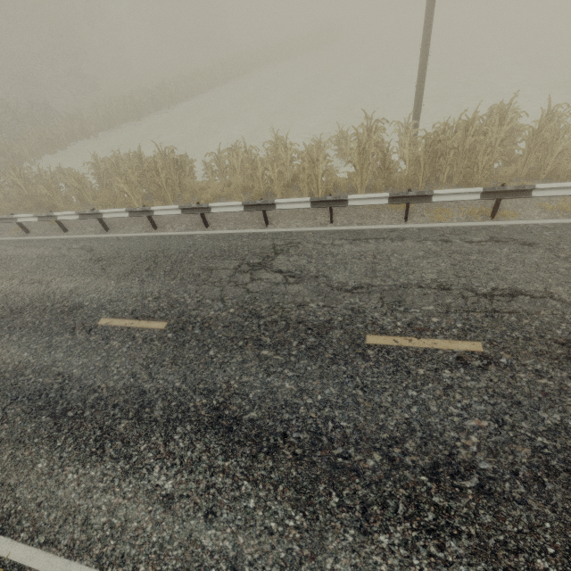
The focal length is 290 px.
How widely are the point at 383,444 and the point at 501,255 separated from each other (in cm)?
467

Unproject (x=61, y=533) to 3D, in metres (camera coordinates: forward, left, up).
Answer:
(3.80, 2.99, -3.31)

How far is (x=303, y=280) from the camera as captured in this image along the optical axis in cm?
633

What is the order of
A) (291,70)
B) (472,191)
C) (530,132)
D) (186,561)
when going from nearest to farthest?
(186,561)
(472,191)
(530,132)
(291,70)

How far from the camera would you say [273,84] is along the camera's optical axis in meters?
28.6

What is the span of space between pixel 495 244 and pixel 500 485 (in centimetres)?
474

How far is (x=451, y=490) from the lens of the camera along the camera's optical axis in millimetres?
3371

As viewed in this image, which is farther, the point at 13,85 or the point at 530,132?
the point at 13,85

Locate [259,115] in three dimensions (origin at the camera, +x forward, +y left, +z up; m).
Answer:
(21.61, 1.99, 12.86)

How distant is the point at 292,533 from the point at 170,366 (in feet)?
10.7

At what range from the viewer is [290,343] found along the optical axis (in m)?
5.18

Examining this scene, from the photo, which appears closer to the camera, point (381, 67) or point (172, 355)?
point (172, 355)

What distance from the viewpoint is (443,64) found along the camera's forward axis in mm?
22297

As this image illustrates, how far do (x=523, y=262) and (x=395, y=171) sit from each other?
546 centimetres

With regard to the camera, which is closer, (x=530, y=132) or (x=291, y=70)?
(x=530, y=132)

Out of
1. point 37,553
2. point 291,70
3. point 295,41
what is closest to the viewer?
point 37,553

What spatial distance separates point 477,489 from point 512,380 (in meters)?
1.61

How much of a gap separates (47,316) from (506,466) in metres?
9.28

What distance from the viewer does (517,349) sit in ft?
14.4

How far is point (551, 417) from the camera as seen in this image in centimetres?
368
